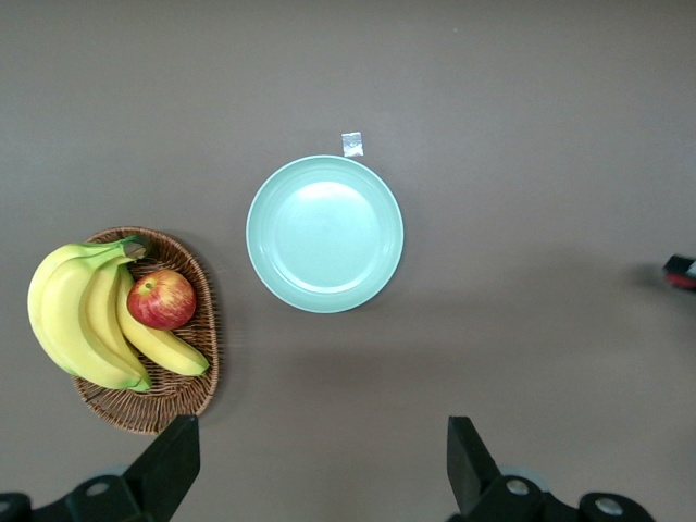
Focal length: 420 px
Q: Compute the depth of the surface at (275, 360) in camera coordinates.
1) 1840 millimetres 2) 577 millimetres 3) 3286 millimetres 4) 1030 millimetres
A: 2
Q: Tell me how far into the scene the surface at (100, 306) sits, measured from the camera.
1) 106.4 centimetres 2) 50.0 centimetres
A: 2
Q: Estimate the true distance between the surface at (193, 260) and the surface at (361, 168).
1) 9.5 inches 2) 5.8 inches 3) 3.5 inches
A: 1
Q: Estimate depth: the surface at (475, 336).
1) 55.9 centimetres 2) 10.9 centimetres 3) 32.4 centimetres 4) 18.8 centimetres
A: 1
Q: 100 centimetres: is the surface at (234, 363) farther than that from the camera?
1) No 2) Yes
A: 1
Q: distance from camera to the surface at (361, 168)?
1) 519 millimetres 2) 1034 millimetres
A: 1
